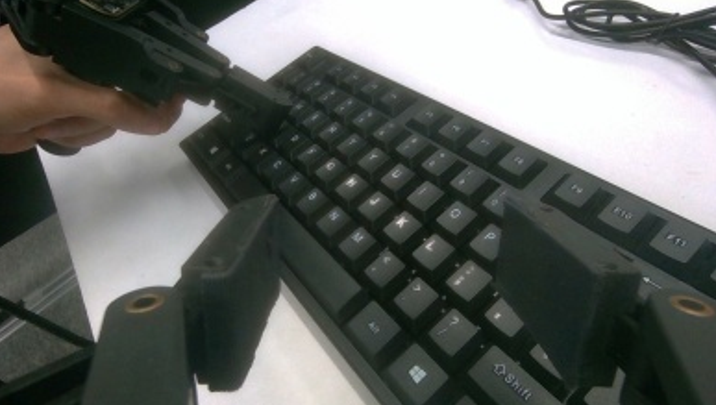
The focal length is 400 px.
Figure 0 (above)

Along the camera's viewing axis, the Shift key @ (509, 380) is 13 cm out.
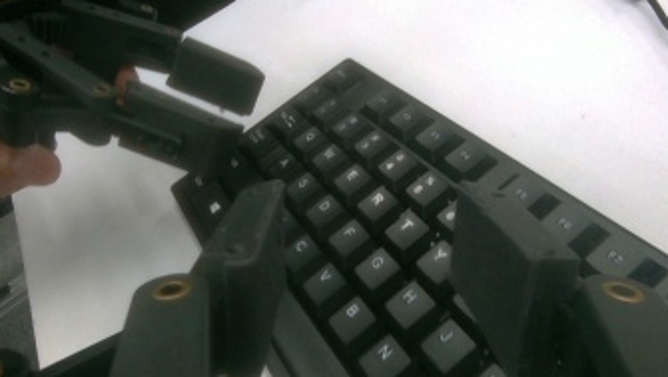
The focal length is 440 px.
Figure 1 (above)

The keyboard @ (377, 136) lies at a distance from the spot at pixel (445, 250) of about 7 cm.
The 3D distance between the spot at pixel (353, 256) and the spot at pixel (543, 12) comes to 20 cm.
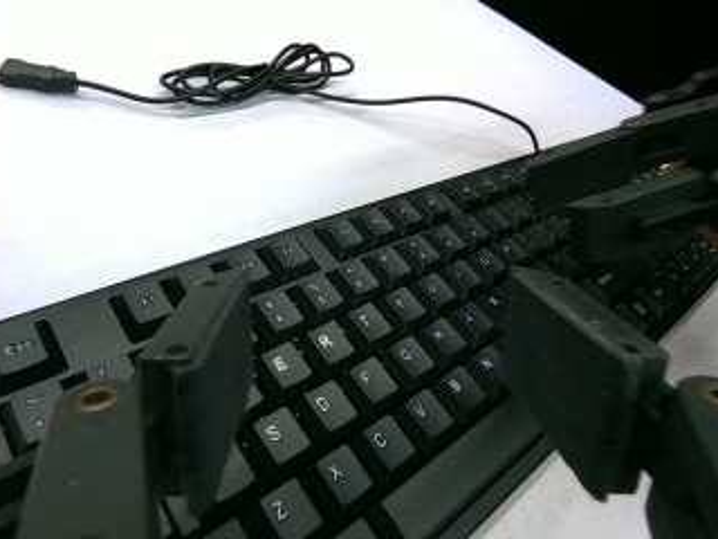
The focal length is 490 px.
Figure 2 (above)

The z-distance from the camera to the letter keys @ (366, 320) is 18 cm.
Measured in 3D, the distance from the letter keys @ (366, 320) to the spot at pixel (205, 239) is 8 cm.
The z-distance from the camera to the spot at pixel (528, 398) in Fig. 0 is 13 cm.
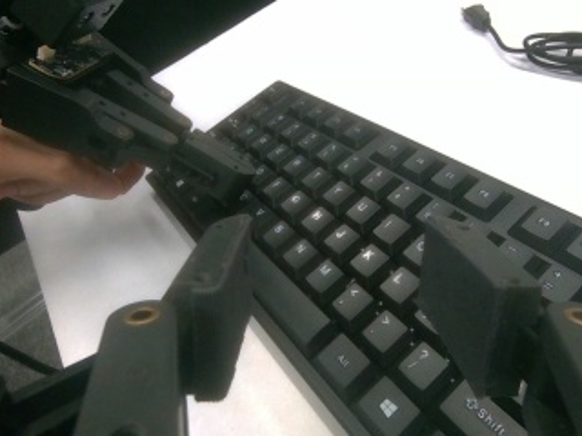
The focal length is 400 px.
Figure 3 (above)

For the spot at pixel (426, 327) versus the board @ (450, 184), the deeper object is the board @ (450, 184).
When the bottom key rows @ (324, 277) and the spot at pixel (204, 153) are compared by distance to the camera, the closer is the bottom key rows @ (324, 277).
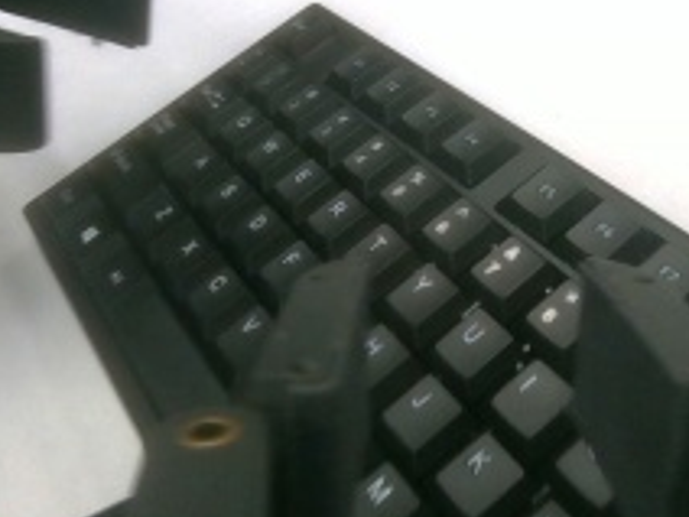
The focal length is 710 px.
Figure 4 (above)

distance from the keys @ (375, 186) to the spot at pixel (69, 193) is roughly 11 cm
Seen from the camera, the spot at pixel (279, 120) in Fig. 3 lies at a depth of 27 cm.
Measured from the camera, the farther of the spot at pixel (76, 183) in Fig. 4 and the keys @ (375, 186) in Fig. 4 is the spot at pixel (76, 183) in Fig. 4.
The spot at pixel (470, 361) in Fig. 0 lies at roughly 14 cm from the camera.
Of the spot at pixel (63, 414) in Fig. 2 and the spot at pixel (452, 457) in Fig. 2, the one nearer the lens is the spot at pixel (63, 414) in Fig. 2.
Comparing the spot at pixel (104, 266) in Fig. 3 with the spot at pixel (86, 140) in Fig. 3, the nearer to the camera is the spot at pixel (86, 140) in Fig. 3.
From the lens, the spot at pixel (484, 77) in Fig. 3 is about 27 cm away.
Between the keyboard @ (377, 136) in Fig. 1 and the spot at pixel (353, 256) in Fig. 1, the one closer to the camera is the spot at pixel (353, 256) in Fig. 1.
